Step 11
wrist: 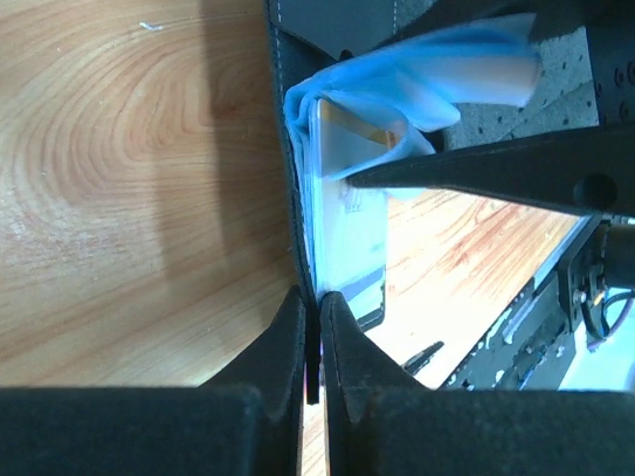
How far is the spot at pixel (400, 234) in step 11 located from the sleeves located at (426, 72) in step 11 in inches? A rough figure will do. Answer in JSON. {"estimate_in": 5}
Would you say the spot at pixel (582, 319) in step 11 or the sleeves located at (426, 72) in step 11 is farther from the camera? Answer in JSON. {"estimate": "spot at pixel (582, 319) in step 11"}
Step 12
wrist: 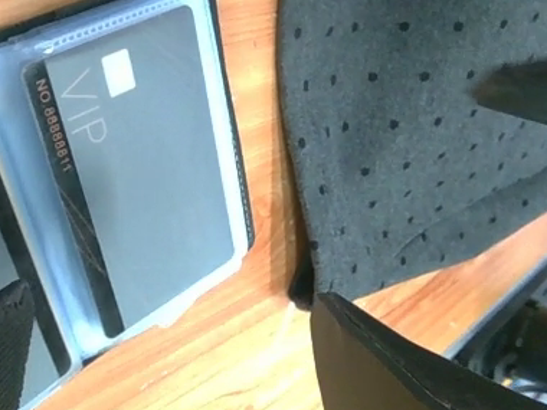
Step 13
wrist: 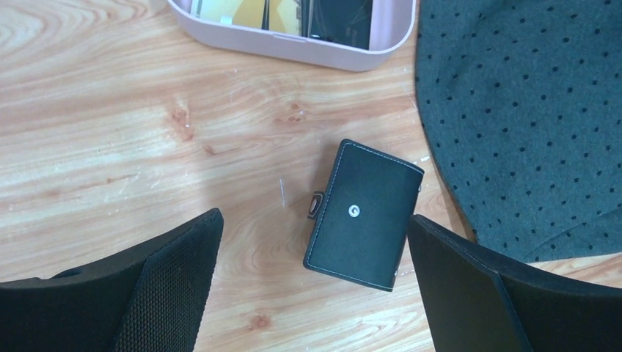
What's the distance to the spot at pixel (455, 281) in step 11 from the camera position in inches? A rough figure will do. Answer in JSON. {"estimate_in": 11}
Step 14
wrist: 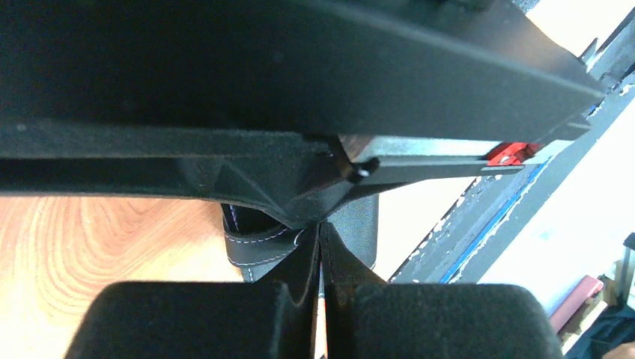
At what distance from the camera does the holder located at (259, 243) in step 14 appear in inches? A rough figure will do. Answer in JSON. {"estimate_in": 5}
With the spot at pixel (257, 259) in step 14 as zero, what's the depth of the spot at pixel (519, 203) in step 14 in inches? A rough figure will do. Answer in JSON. {"estimate_in": 6}
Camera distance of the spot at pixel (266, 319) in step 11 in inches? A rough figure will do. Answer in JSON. {"estimate_in": 7}
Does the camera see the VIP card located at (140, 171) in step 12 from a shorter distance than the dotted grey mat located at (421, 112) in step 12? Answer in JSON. {"estimate": true}
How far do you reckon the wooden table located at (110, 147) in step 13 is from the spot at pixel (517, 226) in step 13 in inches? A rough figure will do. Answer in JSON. {"estimate_in": 14}
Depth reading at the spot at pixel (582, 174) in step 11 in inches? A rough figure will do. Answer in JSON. {"estimate_in": 4}
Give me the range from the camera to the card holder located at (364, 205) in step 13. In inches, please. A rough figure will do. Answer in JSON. {"estimate_in": 10}
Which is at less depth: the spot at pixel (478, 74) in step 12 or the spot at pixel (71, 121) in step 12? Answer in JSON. {"estimate": "spot at pixel (71, 121) in step 12"}
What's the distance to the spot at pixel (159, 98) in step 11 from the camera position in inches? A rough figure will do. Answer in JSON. {"estimate_in": 6}
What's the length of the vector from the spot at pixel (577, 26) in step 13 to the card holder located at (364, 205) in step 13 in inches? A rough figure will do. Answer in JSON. {"estimate_in": 9}
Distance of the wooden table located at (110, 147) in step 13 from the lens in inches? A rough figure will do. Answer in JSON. {"estimate_in": 9}
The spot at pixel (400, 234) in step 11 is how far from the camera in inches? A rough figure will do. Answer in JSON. {"estimate_in": 9}
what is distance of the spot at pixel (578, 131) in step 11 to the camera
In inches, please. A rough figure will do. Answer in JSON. {"estimate_in": 4}
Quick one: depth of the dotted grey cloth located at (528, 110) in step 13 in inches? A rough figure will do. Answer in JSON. {"estimate_in": 11}
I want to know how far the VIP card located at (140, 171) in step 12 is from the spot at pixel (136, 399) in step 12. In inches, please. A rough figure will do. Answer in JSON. {"estimate_in": 4}
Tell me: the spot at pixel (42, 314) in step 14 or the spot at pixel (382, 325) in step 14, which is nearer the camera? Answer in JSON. {"estimate": "spot at pixel (382, 325) in step 14"}
